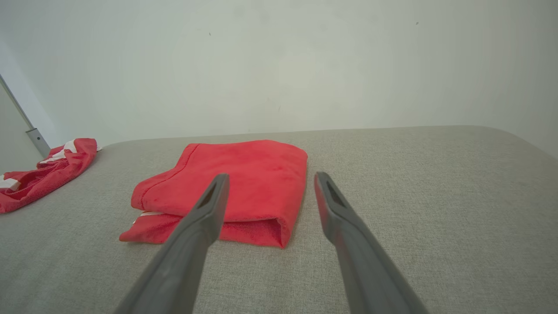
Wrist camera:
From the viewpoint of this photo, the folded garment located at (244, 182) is 0.258 m away.
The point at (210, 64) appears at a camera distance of 0.667 m.
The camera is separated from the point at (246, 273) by 0.211 m.
